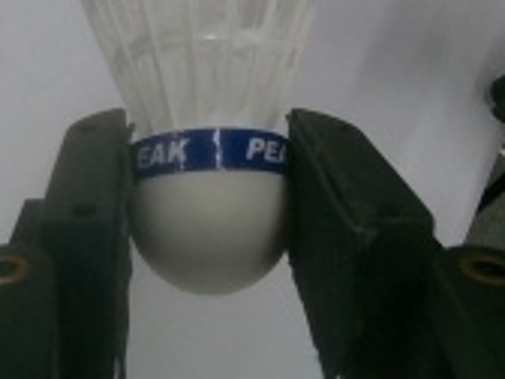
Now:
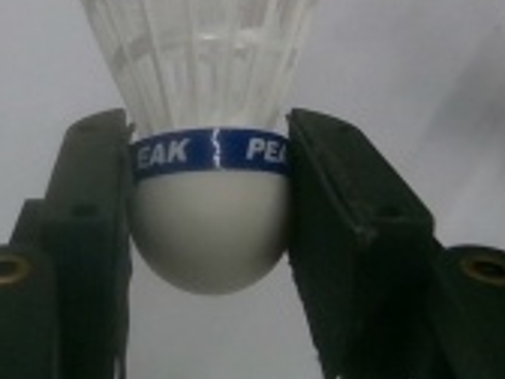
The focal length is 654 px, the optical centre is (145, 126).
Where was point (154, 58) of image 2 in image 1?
moved
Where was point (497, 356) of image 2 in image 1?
on the gripper
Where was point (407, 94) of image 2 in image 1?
[331, 36]
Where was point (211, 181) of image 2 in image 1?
moved
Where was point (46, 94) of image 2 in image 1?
out of view
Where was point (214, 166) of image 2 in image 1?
moved
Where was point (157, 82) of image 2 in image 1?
moved
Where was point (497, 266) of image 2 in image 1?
on the gripper
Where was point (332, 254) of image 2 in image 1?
on the gripper
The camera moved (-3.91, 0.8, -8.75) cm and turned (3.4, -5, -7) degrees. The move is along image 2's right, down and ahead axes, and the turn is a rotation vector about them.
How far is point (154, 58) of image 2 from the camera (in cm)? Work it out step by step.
In image 1: it moved, so can't triangulate
Estimated depth ~ 9.6 cm
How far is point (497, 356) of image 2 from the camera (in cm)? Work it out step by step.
In image 1: it moves with the camera, so can't triangulate
Estimated depth ~ 5.7 cm
